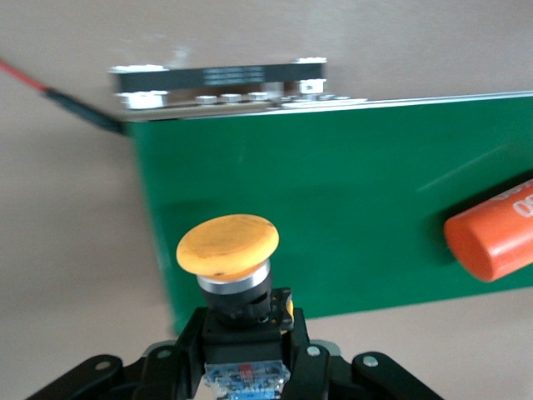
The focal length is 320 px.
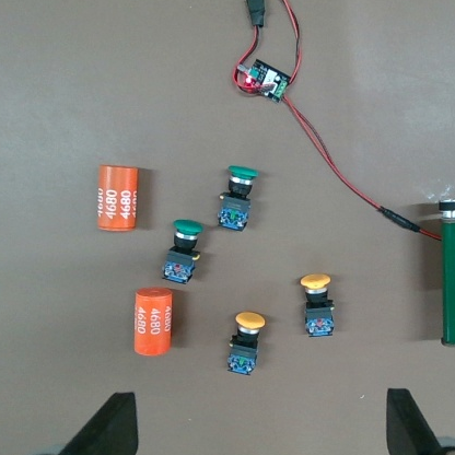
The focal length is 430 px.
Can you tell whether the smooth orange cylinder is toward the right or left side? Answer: left
